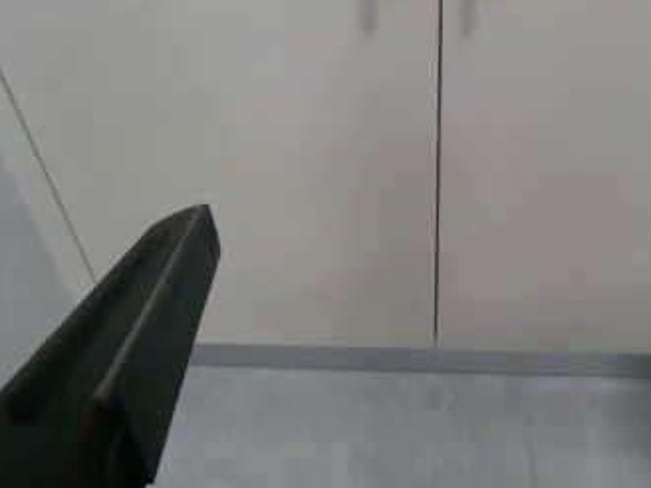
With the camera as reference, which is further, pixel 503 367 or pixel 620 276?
pixel 503 367

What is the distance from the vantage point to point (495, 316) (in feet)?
2.48

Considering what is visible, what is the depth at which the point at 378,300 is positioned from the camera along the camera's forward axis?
763 millimetres

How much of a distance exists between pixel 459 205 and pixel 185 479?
52.3 centimetres

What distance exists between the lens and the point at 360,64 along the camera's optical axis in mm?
562

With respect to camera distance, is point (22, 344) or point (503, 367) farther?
point (503, 367)

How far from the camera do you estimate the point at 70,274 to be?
80.0 centimetres

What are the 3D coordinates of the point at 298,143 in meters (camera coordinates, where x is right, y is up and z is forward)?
(-0.024, 0.097, 0.628)

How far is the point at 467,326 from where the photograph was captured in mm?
778

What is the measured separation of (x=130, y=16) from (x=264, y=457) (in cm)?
57.6

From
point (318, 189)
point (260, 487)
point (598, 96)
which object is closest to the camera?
point (598, 96)

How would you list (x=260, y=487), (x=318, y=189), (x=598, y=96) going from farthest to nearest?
(x=260, y=487)
(x=318, y=189)
(x=598, y=96)

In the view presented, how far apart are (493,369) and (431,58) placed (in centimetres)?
51.7

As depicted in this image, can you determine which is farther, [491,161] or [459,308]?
[459,308]

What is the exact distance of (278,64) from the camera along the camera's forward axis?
1.883ft

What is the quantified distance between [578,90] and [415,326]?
35.8cm

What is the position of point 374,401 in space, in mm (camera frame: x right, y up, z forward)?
(70, -222, 909)

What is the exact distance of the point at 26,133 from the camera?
2.192 ft

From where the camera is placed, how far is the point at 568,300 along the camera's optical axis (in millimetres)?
721

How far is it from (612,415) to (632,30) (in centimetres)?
55.2

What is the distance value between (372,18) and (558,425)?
1.975 feet

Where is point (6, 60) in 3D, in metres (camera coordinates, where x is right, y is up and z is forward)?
(-0.281, 0.164, 0.614)

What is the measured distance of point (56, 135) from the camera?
66.4cm
